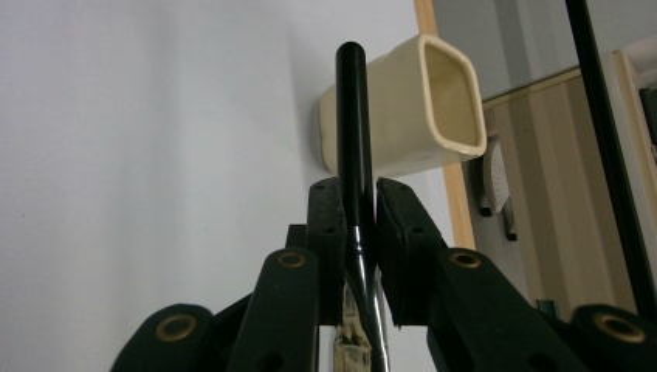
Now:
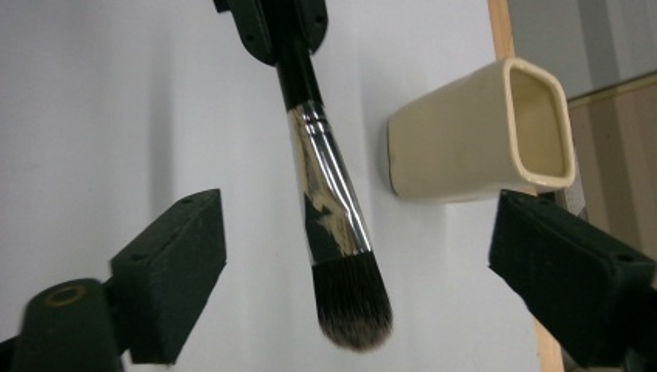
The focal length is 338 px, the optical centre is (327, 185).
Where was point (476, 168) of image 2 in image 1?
[398, 137]
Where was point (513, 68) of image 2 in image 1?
[428, 44]
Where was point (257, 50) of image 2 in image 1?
moved
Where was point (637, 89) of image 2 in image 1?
[546, 88]
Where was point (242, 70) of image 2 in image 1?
[162, 39]
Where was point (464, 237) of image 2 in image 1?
hidden
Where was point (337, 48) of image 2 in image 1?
[265, 26]
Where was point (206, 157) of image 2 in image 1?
[123, 127]
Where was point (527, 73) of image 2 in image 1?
[441, 50]
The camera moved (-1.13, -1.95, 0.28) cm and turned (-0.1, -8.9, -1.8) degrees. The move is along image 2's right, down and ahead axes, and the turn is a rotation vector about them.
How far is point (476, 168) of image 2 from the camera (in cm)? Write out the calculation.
Same point in image 1: (398, 137)
Lens distortion: small
With the camera's turn undone = (398, 137) rotated by (0.1, 8.9, 1.8) degrees = (457, 137)
Disparity in y = 137 - 168 = -31 px
Pixels from centre = 137 - 185 = -48 px
Depth = (focal length * move down - pixels from centre * move ahead) / disparity = (338 * (-1.95) - (-48) * 0.28) / (-31) = (-659.1 - (-13.44)) / (-31) = -645.66 / (-31) = 20.8 cm
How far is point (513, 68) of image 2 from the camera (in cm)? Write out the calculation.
Same point in image 1: (428, 44)
Lens distortion: small
With the camera's turn undone = (428, 44) rotated by (0.1, 8.9, 1.8) degrees = (493, 39)
Disparity in y = 39 - 68 = -29 px
Pixels from centre = 39 - 185 = -146 px
Depth = (focal length * move down - pixels from centre * move ahead) / disparity = (338 * (-1.95) - (-146) * 0.28) / (-29) = (-659.1 - (-40.88)) / (-29) = -618.22 / (-29) = 21.3 cm
